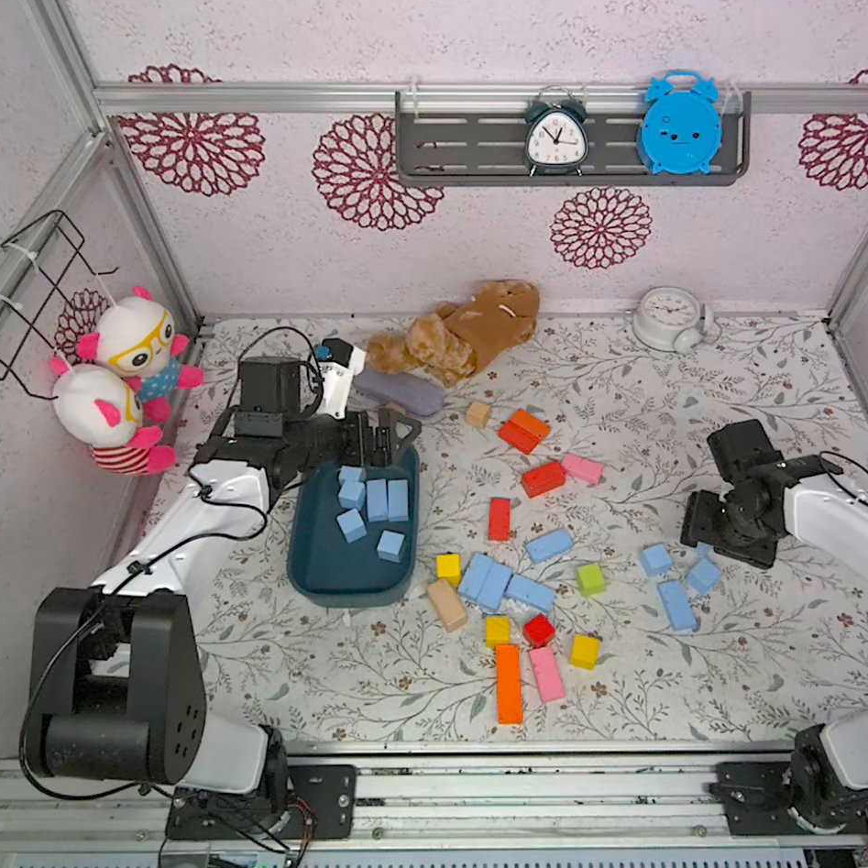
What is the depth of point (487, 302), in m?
1.145
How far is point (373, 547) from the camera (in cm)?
93.0
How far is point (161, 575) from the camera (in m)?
0.477
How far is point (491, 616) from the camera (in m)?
0.885
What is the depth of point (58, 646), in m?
0.433
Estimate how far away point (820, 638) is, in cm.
87.6
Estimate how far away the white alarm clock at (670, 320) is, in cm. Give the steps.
True size ~ 14.0 cm
Edges: (643, 292), (698, 347)
Size in pixels = sqrt((698 - 643)**2 + (347 - 292)**2) = 78 px
Focal length ~ 680 px
Depth = focal length * true size / size in pixels = 680 * 14.0 / 78 = 122.1 cm
